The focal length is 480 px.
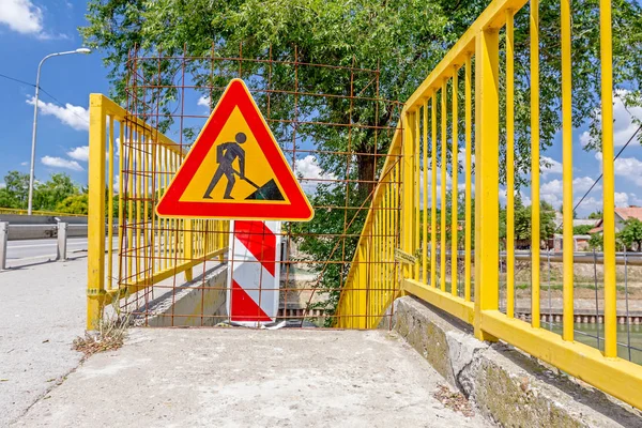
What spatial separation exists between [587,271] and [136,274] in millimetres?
4227

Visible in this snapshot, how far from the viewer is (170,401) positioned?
88.0 inches

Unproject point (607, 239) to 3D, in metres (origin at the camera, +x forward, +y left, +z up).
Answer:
(1.34, -0.80, -0.07)

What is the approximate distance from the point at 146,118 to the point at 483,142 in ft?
10.2

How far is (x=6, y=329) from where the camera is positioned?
3588 millimetres

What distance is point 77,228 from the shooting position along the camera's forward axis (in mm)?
17391

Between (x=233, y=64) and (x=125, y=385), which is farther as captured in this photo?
(x=233, y=64)

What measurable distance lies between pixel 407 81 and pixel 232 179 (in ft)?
17.1

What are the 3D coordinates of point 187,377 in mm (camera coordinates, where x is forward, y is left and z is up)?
(2570, 715, -876)

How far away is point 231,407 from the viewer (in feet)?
7.16

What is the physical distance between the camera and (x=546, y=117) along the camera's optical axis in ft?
29.0

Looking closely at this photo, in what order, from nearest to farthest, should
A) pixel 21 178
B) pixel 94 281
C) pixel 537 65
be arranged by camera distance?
pixel 537 65
pixel 94 281
pixel 21 178

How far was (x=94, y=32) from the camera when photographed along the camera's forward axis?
12.1 meters

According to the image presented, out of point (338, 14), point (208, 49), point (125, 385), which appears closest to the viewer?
point (125, 385)

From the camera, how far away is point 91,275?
3318 millimetres

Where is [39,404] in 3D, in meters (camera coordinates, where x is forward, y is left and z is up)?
(2.17, 1.28, -0.87)

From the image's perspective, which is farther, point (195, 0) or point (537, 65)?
point (195, 0)

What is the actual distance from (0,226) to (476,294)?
8148 millimetres

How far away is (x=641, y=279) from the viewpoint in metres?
9.53

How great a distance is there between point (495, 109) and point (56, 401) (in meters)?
2.48

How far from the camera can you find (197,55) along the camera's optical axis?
30.2 ft

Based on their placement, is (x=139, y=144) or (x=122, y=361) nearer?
(x=122, y=361)

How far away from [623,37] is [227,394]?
28.7 feet
